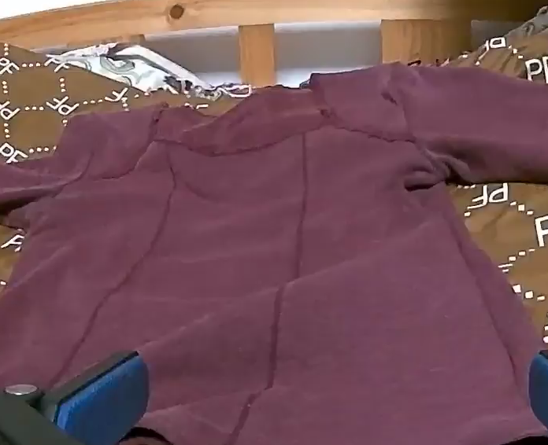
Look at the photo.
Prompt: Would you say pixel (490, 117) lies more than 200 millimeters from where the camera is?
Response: Yes.

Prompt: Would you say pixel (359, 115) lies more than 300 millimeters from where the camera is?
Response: Yes.

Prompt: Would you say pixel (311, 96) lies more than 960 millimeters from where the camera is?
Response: No.

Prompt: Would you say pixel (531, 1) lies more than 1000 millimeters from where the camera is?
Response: No.

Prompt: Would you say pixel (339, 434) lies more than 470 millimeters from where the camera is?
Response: No.

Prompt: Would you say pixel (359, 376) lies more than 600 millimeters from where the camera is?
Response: No.

